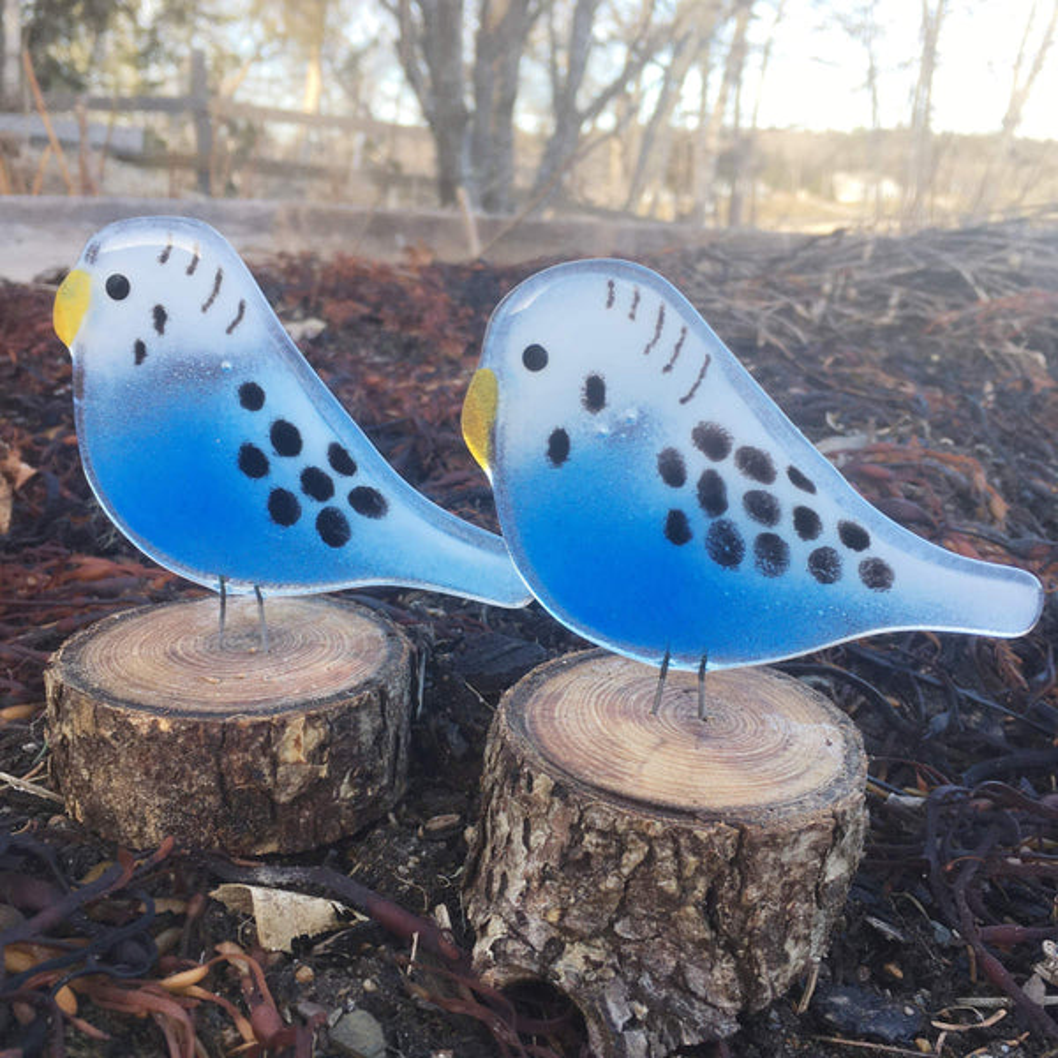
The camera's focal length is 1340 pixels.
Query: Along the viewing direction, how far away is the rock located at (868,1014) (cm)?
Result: 32
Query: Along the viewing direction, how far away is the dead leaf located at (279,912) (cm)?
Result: 33
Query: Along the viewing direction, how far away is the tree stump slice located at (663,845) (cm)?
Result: 30
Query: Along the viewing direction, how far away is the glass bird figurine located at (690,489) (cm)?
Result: 32
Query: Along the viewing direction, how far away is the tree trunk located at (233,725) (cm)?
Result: 33
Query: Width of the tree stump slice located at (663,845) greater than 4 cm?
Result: yes
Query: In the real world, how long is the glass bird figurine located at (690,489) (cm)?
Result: 14
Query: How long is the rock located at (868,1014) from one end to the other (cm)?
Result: 3
